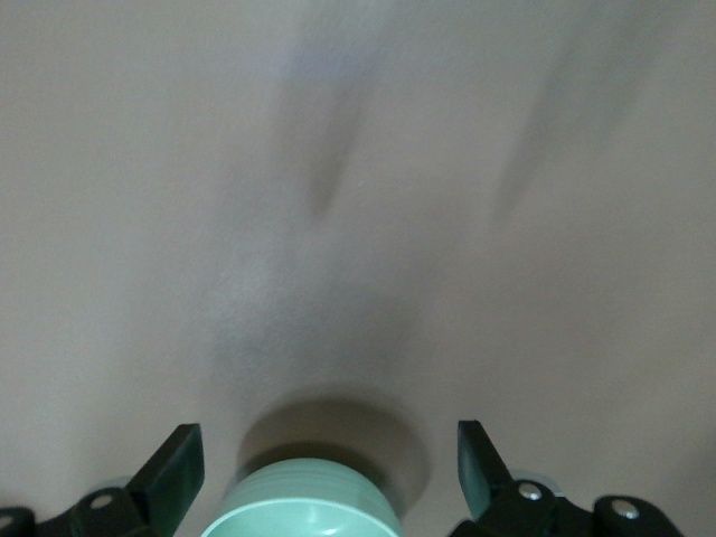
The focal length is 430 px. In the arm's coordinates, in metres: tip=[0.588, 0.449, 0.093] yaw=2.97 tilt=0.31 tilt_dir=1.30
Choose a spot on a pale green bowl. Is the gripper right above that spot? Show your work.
Pale green bowl: at (297, 497)
Where the gripper would land: (345, 306)
Gap right in the picture ~ -0.026 m
Gap up in the picture ~ -0.092 m
Picture right, in the arm's axes = (cos(yaw), sin(yaw)) = (cos(2.97), sin(2.97)) = (-0.985, 0.171)
Picture up, in the arm's axes = (-sin(yaw), cos(yaw)) = (-0.171, -0.985)
Move = gap right * picture right + gap up * picture up = -0.026 * (-0.985, 0.171) + (-0.092) * (-0.171, -0.985) = (0.041, 0.086) m
Goal = tip + move = (0.588, 0.449) + (0.041, 0.086) = (0.629, 0.535) m
Length of the move = sqrt(0.041**2 + 0.086**2) = 0.095 m
Lined up (within 0.02 m)? 0.095 >= 0.02, so no
